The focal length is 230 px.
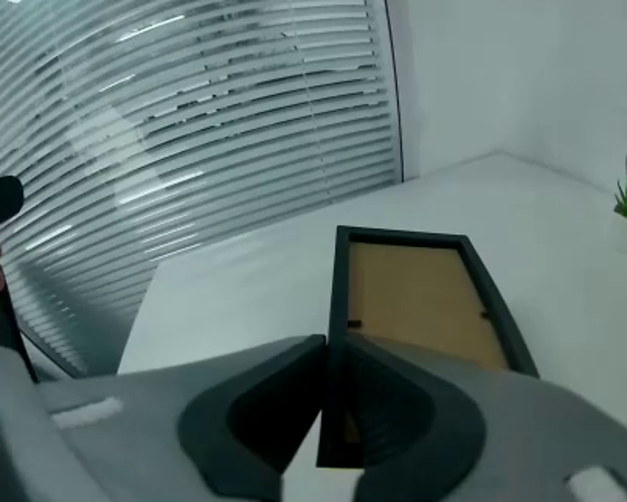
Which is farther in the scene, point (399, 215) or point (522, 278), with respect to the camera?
point (399, 215)

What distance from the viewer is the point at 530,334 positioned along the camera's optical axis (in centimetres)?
15.4

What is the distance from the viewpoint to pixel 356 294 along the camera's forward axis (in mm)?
145

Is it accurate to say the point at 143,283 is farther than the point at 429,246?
Yes

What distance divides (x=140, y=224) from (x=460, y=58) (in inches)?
27.22

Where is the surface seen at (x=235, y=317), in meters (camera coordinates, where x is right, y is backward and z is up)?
(-0.091, -0.268, -0.078)

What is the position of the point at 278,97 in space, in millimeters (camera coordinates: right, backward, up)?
(-62, -334, 250)

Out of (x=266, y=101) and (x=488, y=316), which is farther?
(x=266, y=101)

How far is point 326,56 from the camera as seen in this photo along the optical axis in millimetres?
312

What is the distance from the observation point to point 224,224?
42.5 cm

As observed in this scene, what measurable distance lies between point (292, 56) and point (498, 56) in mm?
452

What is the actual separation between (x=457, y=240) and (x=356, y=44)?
37.9 cm

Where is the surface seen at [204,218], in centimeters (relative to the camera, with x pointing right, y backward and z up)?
(-20.0, -40.7, 5.5)

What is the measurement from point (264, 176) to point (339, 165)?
0.141m

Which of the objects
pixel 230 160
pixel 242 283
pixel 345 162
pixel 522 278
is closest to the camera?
pixel 522 278

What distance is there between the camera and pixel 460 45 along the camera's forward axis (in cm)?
29.8

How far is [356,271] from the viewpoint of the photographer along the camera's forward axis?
15.4cm

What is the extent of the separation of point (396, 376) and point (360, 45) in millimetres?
463

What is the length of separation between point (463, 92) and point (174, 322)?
643 mm

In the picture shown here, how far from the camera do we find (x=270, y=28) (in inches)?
10.56

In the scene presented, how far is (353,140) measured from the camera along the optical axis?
1.308ft

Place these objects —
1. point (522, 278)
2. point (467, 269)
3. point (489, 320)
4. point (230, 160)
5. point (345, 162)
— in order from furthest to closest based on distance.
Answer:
1. point (345, 162)
2. point (230, 160)
3. point (522, 278)
4. point (467, 269)
5. point (489, 320)

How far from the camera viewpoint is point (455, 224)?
0.294m
